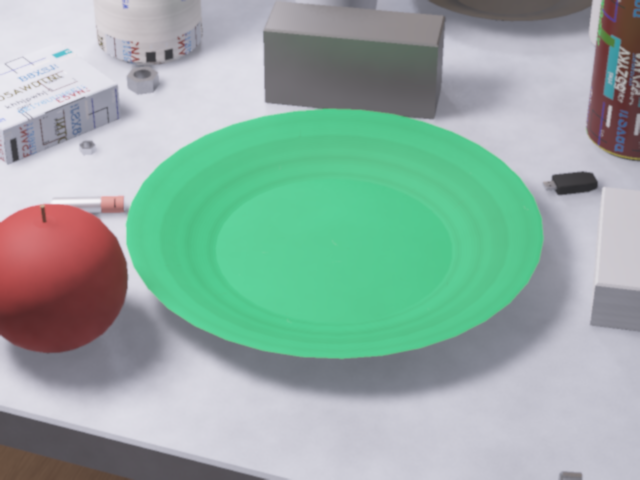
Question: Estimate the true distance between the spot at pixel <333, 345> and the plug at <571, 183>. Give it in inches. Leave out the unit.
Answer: 9

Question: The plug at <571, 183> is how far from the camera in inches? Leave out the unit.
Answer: 39

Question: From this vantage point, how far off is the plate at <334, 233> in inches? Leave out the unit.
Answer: 37

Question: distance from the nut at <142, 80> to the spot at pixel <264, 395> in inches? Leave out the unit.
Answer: 13

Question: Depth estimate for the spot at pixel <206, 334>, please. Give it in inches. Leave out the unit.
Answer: 35

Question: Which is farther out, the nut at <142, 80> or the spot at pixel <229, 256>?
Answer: nut at <142, 80>

